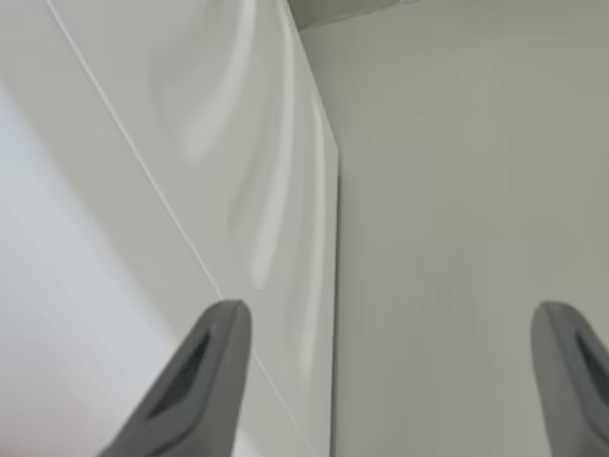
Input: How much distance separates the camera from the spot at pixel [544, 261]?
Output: 23.0 inches
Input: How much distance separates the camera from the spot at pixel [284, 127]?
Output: 22.2 inches
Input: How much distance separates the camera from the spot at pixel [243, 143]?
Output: 17.7 inches
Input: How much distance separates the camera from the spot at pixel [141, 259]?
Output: 11.5 inches
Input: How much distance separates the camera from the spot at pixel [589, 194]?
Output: 24.7 inches
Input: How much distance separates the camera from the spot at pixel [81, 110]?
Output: 10.7 inches
